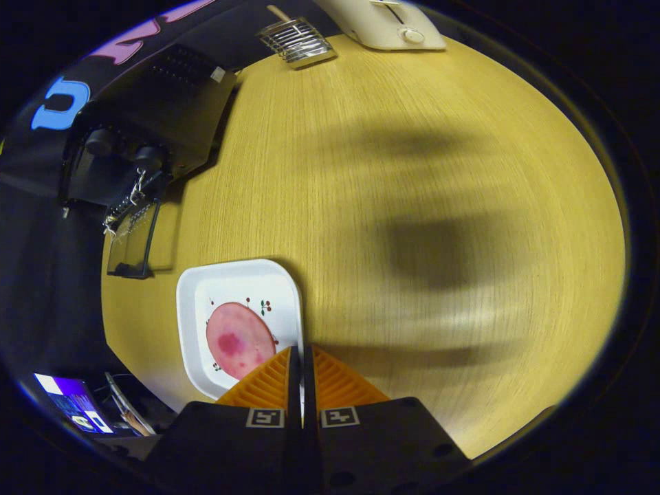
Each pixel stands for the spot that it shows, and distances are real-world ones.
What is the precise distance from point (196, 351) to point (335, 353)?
0.157 m

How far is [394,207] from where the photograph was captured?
0.489 ft

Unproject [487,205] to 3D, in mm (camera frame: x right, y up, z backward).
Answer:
(107, 33, -122)

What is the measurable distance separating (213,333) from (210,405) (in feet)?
0.486

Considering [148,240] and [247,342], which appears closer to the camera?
[247,342]

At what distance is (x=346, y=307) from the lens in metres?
0.157

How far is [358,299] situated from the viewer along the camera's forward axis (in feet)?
0.505

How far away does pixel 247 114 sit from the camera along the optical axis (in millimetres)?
231

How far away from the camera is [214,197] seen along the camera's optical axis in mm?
228

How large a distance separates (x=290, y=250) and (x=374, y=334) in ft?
0.324

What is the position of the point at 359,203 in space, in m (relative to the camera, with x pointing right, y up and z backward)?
(0.022, 0.036, -0.160)

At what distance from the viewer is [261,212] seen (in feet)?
0.640

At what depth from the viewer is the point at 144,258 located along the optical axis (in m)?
0.204

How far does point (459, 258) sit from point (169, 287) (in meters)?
0.337

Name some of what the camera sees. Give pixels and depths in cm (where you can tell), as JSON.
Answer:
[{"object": "small metal rack", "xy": [298, 41]}, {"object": "black toaster oven", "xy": [152, 130], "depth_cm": 14.6}, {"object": "cream pop-up toaster", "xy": [386, 24]}, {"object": "white square plate", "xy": [192, 302], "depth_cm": 20.1}]

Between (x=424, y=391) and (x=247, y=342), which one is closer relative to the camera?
(x=424, y=391)

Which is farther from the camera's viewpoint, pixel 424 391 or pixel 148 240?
pixel 148 240

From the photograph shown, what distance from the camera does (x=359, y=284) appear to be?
15.5 cm
